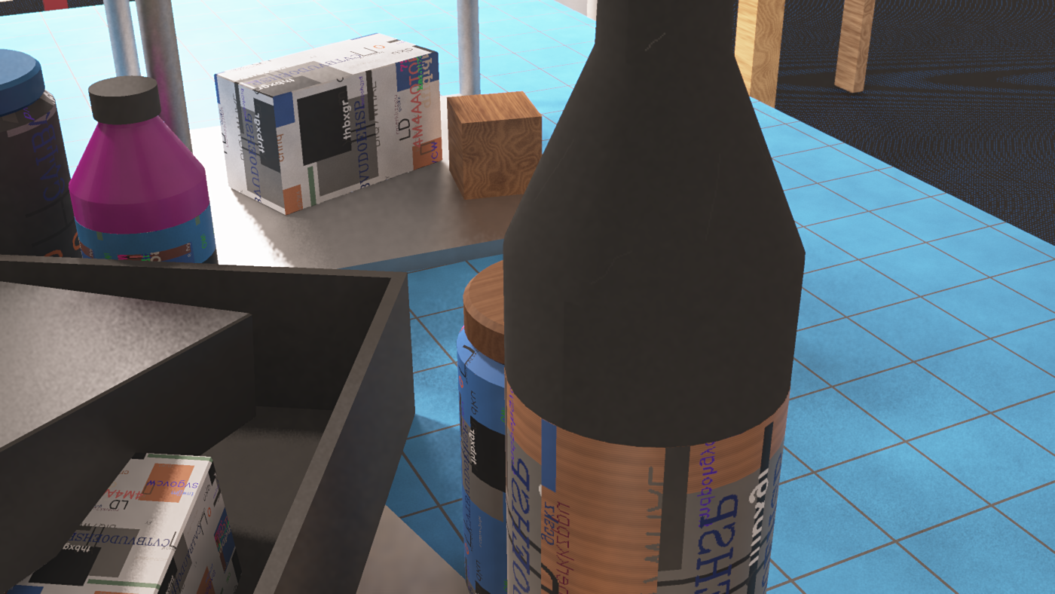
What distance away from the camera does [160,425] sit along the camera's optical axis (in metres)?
0.410

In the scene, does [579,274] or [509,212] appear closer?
[579,274]

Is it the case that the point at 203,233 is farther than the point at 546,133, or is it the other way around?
the point at 546,133

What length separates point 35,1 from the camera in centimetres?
444.7

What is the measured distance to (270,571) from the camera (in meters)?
0.361

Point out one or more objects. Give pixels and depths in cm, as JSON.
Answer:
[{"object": "box", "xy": [329, 120], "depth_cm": 74.8}]

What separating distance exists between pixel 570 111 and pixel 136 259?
32.8cm

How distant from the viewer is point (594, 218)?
0.899 feet

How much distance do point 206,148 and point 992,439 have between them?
55.9cm

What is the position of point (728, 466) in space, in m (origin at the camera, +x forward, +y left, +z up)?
(0.296, -0.049, -0.042)

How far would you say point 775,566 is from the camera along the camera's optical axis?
0.475 m

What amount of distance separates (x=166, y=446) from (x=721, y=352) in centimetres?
22.1

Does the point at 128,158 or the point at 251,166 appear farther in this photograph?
the point at 251,166

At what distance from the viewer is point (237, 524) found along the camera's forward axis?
49.4cm

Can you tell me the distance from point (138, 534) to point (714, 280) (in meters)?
0.204

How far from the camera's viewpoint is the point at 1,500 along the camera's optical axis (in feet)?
1.108

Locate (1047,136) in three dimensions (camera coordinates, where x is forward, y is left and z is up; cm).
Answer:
(318.2, -137.7, 42.6)

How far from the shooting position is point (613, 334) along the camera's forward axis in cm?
27.6
